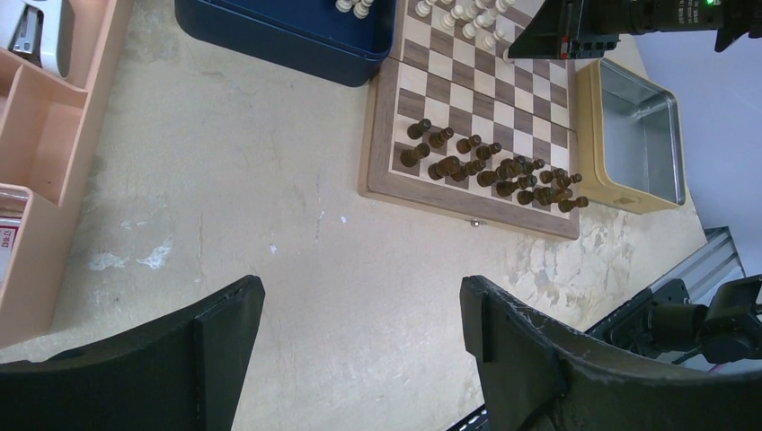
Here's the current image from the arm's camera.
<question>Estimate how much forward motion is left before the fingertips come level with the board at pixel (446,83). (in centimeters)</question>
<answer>Something like 31cm.</answer>
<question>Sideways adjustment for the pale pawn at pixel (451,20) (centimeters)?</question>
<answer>Should be 8cm to the right.</answer>
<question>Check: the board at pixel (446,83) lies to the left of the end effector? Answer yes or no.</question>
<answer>No</answer>
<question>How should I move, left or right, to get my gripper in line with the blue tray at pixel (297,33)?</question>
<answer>Easy: left.</answer>
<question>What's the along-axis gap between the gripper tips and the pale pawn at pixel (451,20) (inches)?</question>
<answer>About 15in.</answer>
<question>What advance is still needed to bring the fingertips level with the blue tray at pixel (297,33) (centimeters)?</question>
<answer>25cm.</answer>
